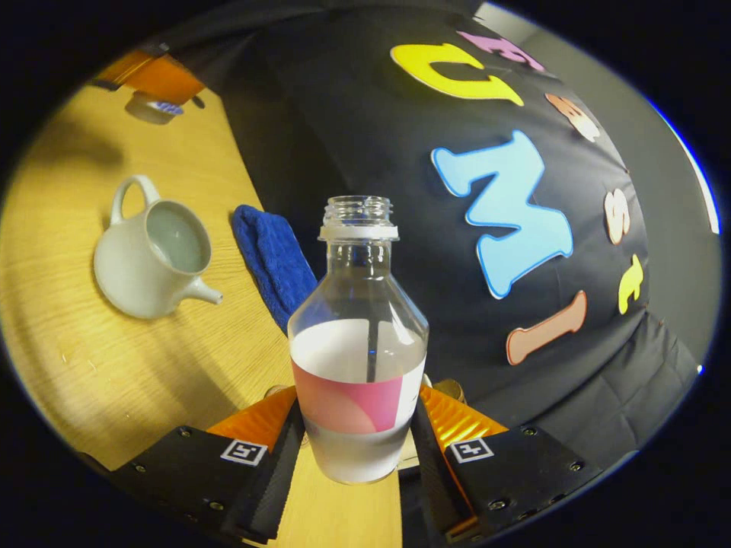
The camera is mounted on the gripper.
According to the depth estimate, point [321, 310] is 8.4 cm from the camera.
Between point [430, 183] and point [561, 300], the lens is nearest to point [430, 183].
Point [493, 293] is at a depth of 46.4 cm.
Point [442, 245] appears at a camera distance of 43.8 cm.
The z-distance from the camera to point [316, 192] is 41.9 cm.
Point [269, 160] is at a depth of 40.7 cm.
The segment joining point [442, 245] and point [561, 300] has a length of 40.6 cm.
